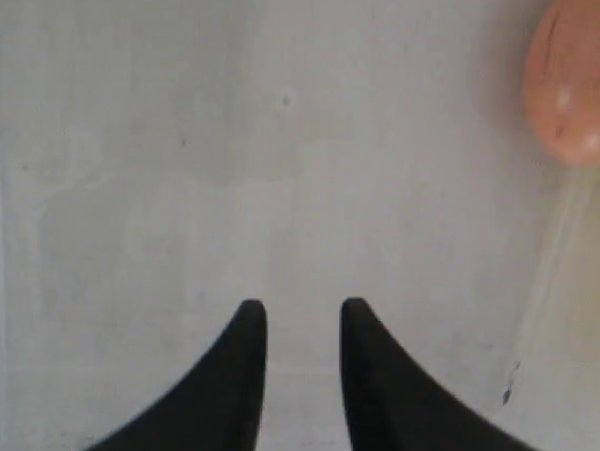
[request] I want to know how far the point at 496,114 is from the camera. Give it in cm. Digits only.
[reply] 20.5
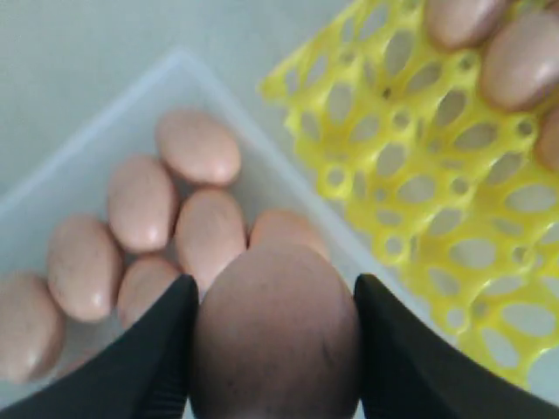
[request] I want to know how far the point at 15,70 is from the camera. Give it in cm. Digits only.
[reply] 30.1
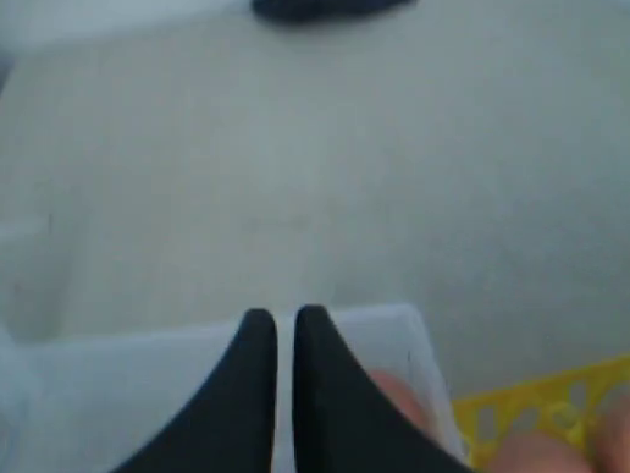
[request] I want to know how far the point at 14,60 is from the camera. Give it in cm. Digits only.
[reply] 77.7
